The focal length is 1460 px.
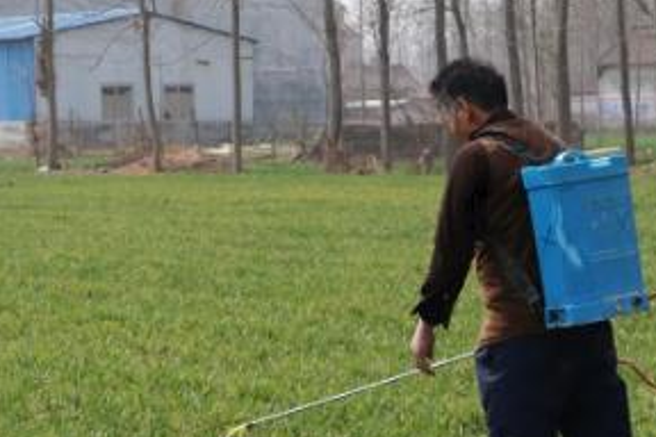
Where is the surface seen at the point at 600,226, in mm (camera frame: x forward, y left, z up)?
(4352, -814, -24)

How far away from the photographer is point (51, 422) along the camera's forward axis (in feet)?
22.1

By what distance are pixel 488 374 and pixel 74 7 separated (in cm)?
6553

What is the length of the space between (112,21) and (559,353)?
48.5m

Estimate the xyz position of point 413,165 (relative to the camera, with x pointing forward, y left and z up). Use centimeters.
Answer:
(3535, -207, 129)

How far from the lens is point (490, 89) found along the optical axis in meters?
4.64

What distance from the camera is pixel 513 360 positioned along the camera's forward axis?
14.7 feet

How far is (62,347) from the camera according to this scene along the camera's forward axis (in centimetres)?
876

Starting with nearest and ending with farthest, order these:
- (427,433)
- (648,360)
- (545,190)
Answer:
(545,190)
(427,433)
(648,360)

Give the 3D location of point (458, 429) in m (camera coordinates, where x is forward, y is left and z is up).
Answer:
(6.49, -0.59, -0.94)

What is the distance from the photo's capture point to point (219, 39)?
2155 inches

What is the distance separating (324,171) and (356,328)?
80.7 feet

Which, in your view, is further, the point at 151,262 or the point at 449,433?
the point at 151,262

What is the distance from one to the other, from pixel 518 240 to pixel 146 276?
810cm

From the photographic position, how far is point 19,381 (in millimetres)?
7668

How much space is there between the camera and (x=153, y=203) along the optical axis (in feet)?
70.7

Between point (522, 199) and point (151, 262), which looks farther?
point (151, 262)

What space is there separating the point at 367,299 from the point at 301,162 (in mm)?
27795

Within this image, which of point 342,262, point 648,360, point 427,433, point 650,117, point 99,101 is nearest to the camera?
point 427,433

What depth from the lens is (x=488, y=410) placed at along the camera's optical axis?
4566 mm

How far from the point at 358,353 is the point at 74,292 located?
3.56 metres

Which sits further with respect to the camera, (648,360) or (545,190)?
(648,360)

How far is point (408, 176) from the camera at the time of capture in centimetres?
3095
